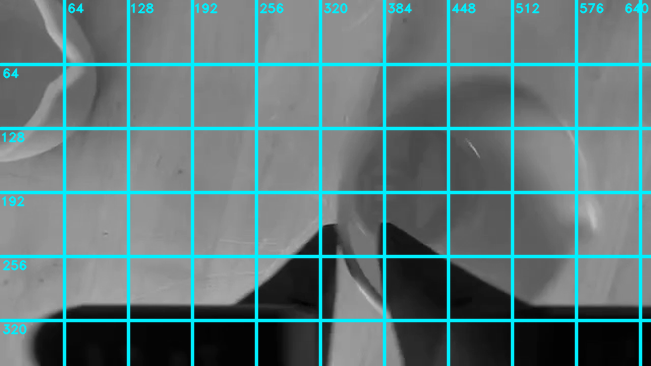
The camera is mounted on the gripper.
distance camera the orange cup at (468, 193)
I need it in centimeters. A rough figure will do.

13

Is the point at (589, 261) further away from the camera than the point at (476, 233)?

yes

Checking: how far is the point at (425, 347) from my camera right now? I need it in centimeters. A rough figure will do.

7

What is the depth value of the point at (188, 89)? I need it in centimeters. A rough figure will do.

13

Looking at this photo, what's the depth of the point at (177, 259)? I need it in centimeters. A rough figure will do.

13

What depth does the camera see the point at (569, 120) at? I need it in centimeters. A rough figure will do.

15

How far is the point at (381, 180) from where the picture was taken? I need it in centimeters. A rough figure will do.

13

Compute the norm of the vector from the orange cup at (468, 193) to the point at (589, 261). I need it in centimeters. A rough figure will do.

8

